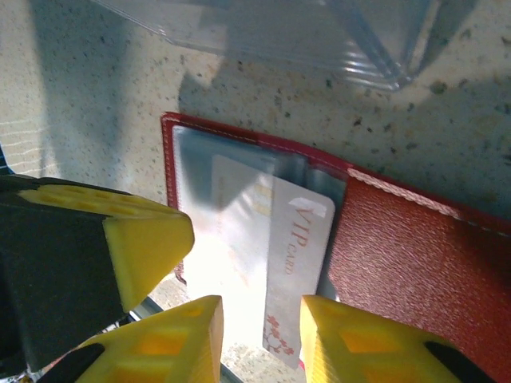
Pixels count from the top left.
[request] Where do I need to move, side to side and up and down, to be pointing at the open card holder @ 415,255?
[reply] Go 4.4 centimetres right and 1.7 centimetres up.
[request] please estimate depth for the open card holder @ 415,255
[reply] About 8.9 centimetres from the camera.
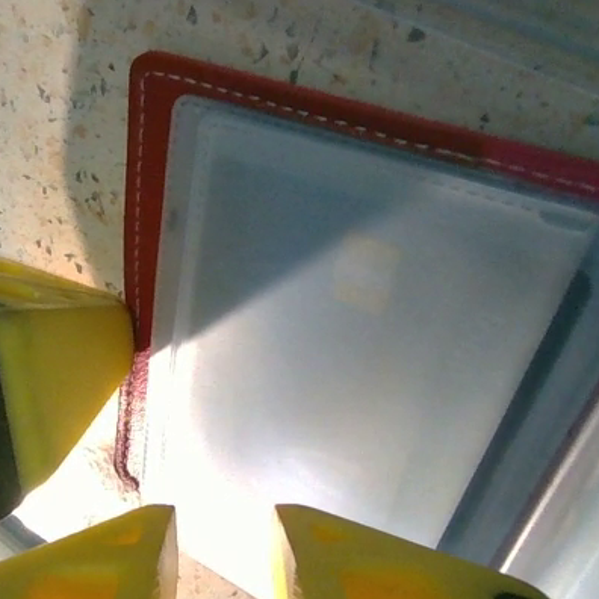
[request] Where do I need to move, side to side and up and down, to be pointing at the pale credit card @ 372,294?
[reply] Go 2.1 centimetres right and 3.7 centimetres up.
[request] please estimate depth for the pale credit card @ 372,294
[reply] About 8.4 centimetres from the camera.
